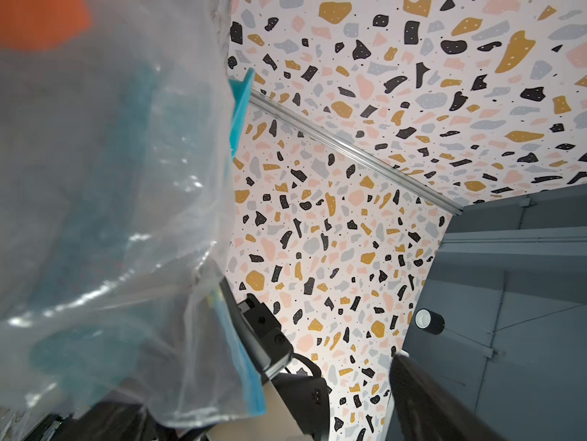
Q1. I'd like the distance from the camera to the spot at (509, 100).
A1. 51.5 centimeters

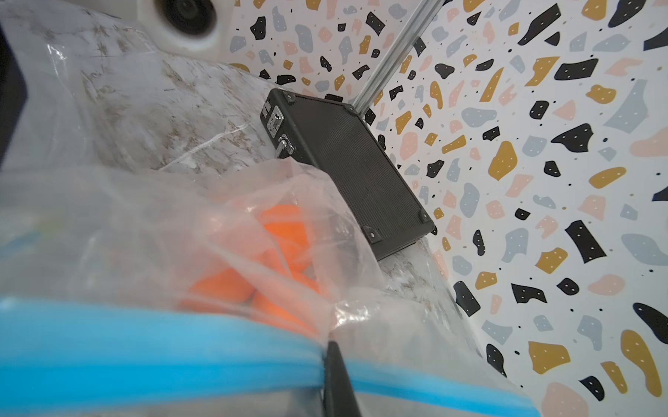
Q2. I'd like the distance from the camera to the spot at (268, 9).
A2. 50.6 centimeters

